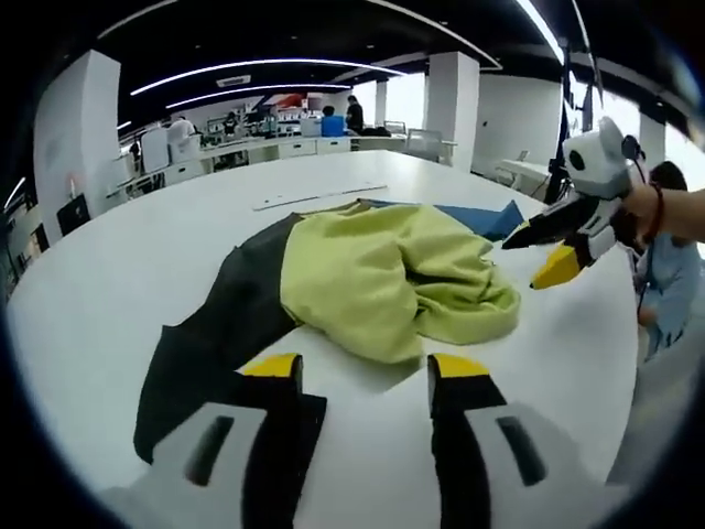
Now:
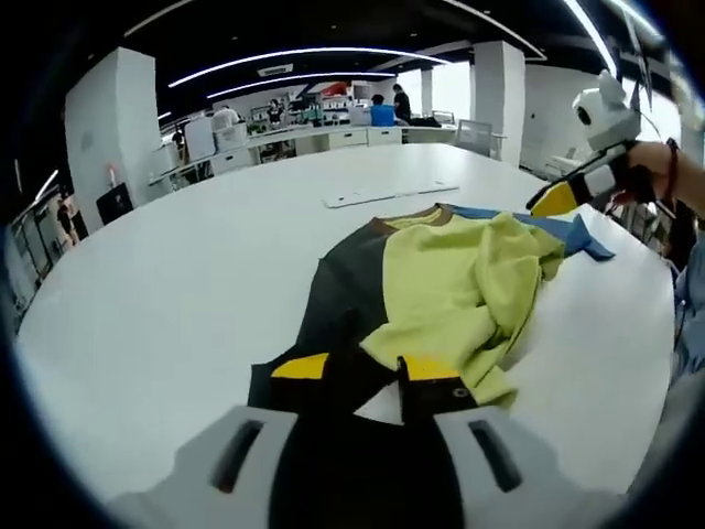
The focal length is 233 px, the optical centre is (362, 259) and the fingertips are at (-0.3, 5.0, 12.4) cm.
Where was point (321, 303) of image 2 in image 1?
[225, 283]
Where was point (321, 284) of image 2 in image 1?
[229, 269]
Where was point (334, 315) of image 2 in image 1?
[234, 292]
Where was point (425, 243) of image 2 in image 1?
[331, 229]
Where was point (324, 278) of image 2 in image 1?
[233, 263]
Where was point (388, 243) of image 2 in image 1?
[296, 233]
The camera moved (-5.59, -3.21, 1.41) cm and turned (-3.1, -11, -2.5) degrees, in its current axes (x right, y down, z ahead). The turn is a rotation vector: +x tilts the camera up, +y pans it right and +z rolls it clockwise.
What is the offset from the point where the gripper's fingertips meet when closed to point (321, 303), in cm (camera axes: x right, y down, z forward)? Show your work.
In image 1: (225, 283)
Lens distortion: too large to triangulate
Depth by eye ~ 20.5 cm
Right of the camera ~ -3.7 cm
Down from the camera ~ 4.0 cm
Offset = (right, down, depth) - fingertips = (-3.7, 4.0, 20.5) - (-0.3, 5.0, 12.4) = (-3.4, -1.0, 8.1) cm
Would closing now pinch that exact spot? no
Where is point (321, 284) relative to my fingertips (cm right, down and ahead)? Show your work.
In image 1: (229, 269)
Lens distortion: too large to triangulate
Depth by eye ~ 22.6 cm
Right of the camera = (x - centre x) * depth / focal length = (321 - 362) * 22.6 / 233 = -4.0 cm
Down from the camera = (y - centre y) * depth / focal length = (284 - 259) * 22.6 / 233 = 2.4 cm
Offset = (right, down, depth) - fingertips = (-4.0, 2.4, 22.6) - (-0.3, 5.0, 12.4) = (-3.7, -2.6, 10.2) cm
Would closing now pinch that exact spot? no
